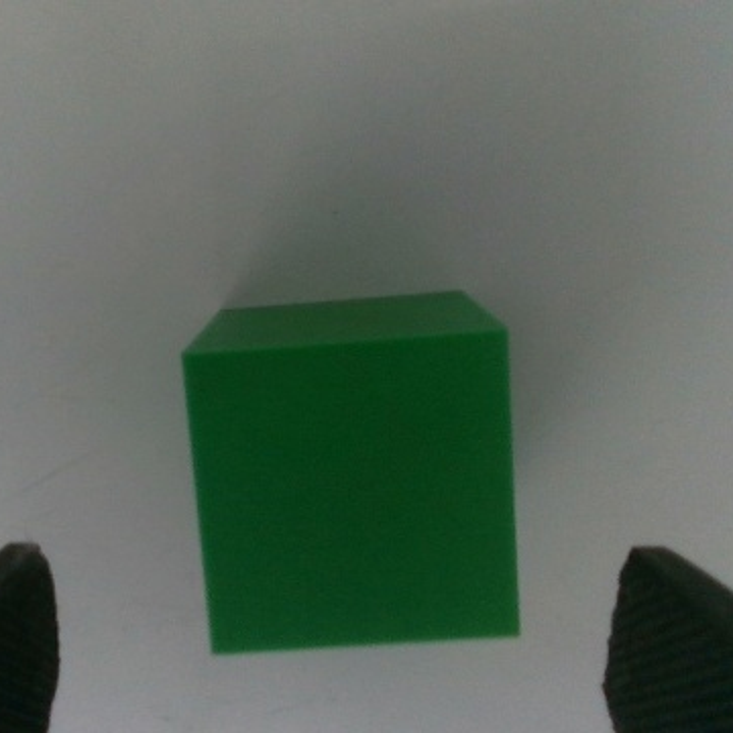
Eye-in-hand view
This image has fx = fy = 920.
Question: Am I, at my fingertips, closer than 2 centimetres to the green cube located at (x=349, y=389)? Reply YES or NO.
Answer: NO

